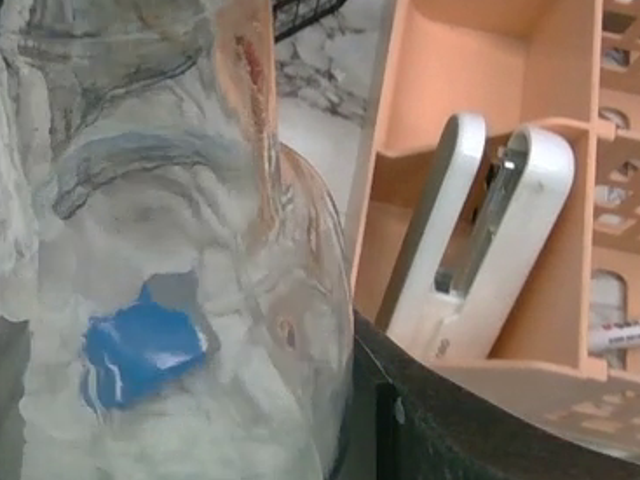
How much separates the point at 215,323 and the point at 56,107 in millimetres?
33

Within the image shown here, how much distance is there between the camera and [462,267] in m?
0.26

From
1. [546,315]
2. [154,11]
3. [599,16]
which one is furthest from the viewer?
[599,16]

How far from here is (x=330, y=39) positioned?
36.2 cm

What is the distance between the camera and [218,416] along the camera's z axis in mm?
97

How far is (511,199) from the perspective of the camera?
249 millimetres

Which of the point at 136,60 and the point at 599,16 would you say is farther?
the point at 599,16

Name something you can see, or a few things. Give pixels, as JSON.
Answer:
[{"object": "clear glass wine bottle", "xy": [157, 199]}]

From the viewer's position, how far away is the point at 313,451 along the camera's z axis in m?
0.11

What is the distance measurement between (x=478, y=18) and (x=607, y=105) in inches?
3.00

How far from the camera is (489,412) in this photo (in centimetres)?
9.6

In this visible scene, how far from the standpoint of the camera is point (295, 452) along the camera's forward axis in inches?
4.08

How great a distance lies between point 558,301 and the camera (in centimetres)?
24.7

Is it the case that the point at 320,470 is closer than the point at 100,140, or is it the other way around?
the point at 100,140

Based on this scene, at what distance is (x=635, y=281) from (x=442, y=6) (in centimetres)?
14.1

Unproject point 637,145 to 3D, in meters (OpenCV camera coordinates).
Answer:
(0.102, -0.031, 0.264)

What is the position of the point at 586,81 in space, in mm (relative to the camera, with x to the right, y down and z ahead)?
(88, -54, 270)

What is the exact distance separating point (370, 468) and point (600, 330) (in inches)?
9.35
